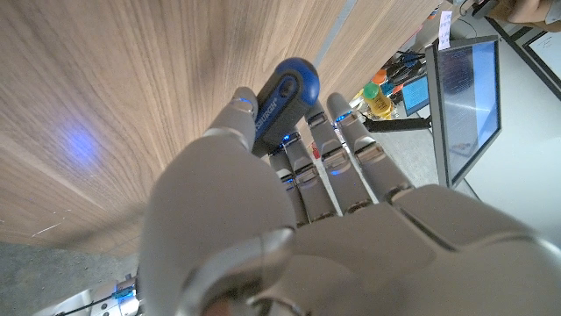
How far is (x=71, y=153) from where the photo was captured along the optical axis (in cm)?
20.9

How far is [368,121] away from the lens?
0.856 meters

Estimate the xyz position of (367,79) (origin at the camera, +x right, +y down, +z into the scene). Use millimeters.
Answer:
(224, -210, 504)

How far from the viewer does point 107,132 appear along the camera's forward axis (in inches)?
8.34

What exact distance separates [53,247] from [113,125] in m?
0.353

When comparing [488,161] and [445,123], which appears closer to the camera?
[445,123]

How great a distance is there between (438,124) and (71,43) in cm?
67.8

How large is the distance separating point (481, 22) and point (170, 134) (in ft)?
6.925

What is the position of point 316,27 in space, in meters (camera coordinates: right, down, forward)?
(0.044, -0.162, 0.246)

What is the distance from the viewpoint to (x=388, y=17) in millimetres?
314

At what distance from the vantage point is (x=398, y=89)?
1.286 m

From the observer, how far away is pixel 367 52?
0.376 m

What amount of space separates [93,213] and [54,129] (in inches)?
9.05

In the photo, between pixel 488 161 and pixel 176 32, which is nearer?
pixel 176 32

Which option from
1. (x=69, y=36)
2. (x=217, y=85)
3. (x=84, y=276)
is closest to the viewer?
(x=69, y=36)

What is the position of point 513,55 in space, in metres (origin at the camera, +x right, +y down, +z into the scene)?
(1.599, -0.709, 1.342)

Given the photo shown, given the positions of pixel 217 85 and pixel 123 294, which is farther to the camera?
pixel 123 294

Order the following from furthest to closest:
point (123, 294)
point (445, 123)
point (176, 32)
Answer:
point (445, 123) → point (123, 294) → point (176, 32)

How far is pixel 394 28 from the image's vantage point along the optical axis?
1.160 feet

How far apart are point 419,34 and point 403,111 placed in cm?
96.4

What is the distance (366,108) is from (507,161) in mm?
1343

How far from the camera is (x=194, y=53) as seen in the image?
187mm

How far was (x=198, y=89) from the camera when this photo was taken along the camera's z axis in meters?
0.228
